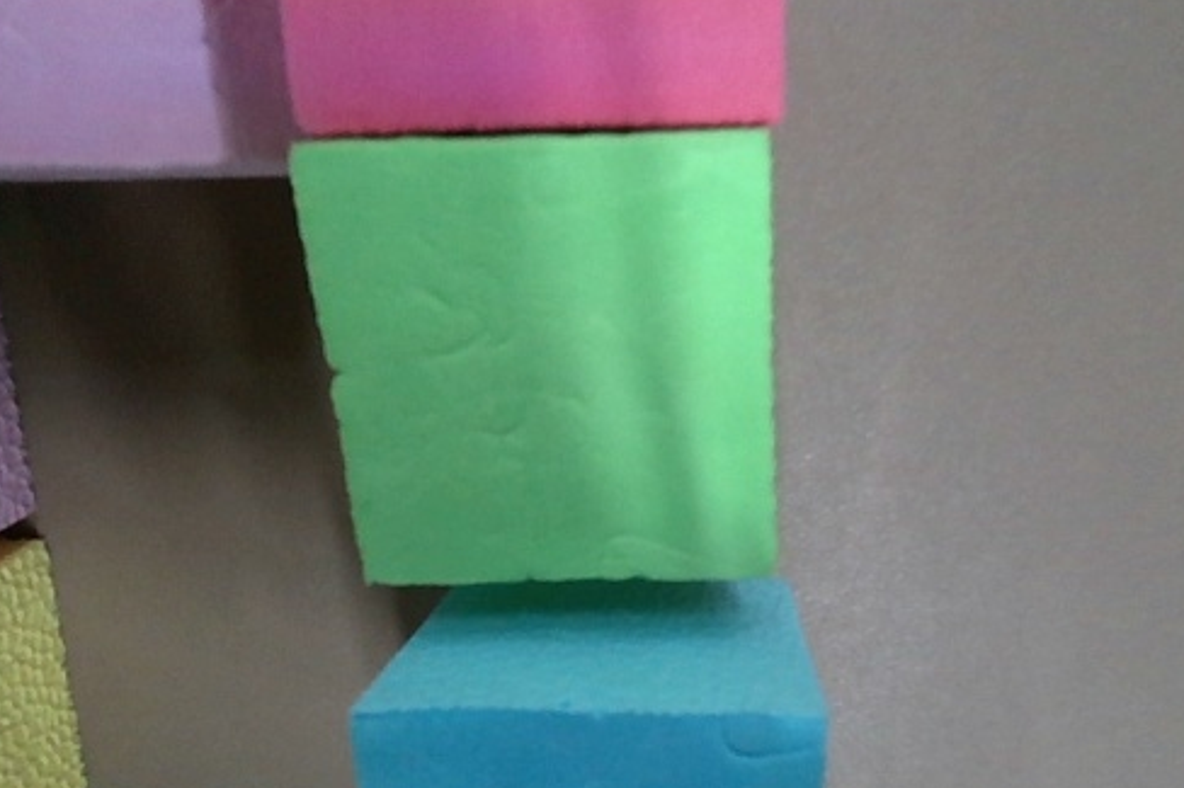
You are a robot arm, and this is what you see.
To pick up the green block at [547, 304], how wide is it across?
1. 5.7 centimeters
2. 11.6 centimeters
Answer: 1.
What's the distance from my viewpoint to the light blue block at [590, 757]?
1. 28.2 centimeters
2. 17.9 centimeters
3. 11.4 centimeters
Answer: 3.
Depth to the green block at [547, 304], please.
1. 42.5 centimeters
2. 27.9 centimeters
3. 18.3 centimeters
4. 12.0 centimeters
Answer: 4.
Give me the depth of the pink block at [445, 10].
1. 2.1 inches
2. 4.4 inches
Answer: 2.
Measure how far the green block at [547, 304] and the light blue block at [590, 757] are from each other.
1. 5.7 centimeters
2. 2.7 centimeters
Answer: 1.
